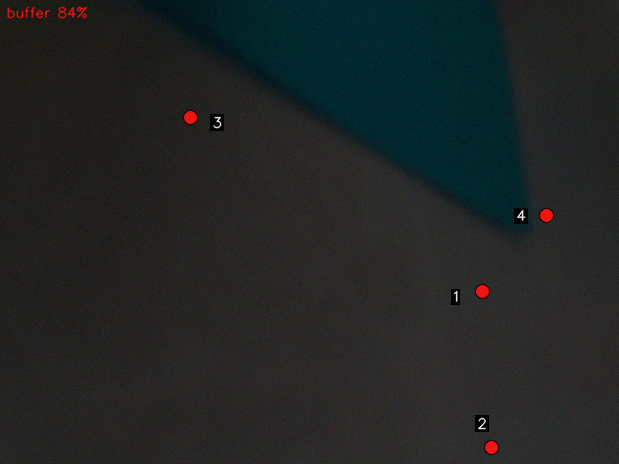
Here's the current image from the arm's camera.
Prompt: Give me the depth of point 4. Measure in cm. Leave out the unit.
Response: 14.6

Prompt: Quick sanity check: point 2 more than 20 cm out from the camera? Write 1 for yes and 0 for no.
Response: 0

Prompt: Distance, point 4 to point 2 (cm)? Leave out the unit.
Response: 5.1

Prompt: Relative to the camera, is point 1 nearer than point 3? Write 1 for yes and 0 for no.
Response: 0

